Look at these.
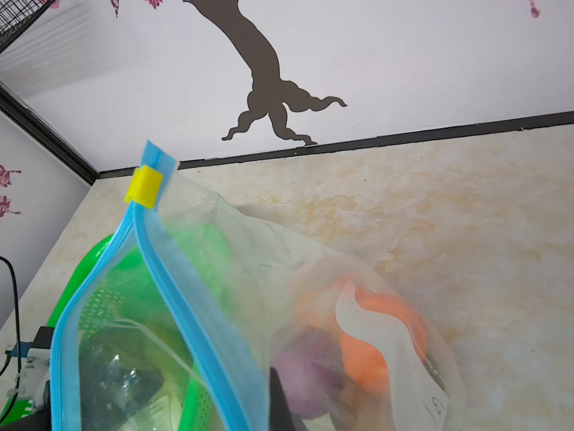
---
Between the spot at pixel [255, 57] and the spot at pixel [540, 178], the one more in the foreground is the spot at pixel [540, 178].
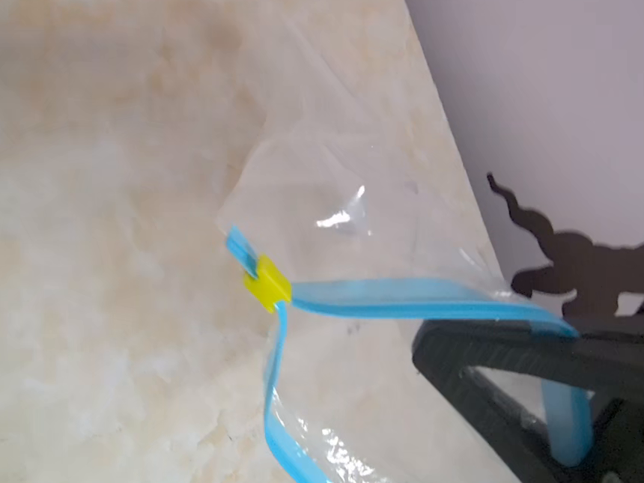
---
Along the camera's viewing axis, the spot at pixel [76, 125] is 28 centimeters out.
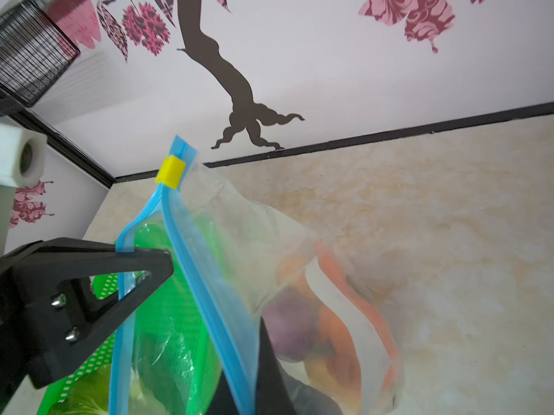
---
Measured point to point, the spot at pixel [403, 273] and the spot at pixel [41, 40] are 74 centimeters apart.
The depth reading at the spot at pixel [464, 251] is 34 centimeters.
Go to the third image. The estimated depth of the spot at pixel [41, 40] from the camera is 39 centimeters.
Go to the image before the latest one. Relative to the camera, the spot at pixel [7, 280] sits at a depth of 24 centimeters.
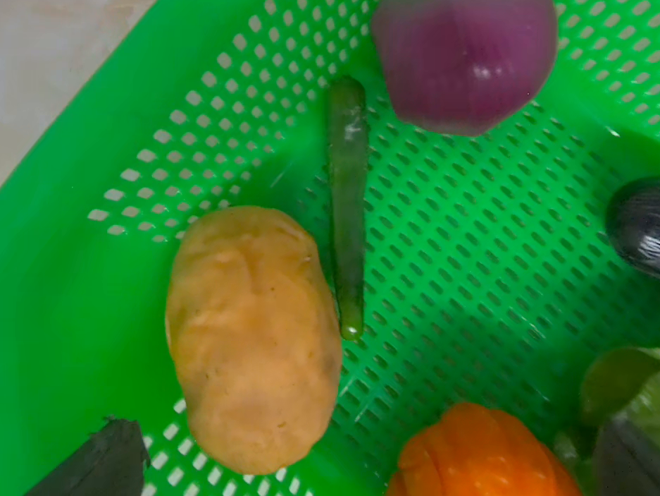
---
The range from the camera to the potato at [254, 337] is 16 centimeters.
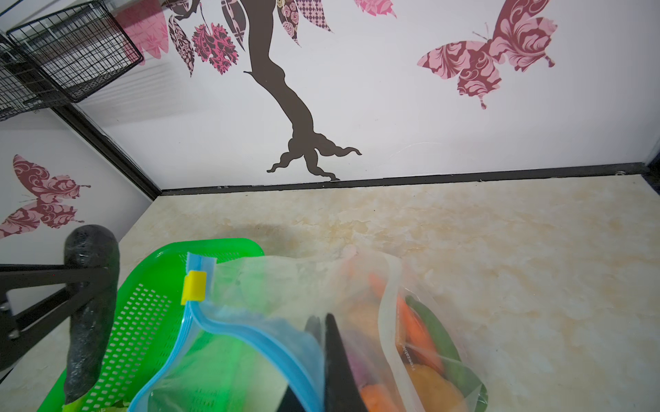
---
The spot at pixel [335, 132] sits 50 centimeters from the camera.
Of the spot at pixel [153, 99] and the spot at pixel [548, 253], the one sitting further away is the spot at pixel [153, 99].
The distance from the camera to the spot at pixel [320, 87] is 44 centimeters.
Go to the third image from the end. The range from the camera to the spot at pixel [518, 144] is 39 centimeters.
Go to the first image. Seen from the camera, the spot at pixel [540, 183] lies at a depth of 37 centimeters.
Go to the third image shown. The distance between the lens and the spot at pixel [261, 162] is 55 centimeters.
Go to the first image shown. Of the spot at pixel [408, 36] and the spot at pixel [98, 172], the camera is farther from the spot at pixel [98, 172].
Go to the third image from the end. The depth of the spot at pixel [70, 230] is 66 centimeters.
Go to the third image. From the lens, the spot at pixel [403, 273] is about 35 centimeters away.
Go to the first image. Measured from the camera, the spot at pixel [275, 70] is 47 centimeters away.
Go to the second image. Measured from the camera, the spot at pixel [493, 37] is 64 centimeters away.
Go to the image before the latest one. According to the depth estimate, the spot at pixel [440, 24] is 15 centimeters from the camera.
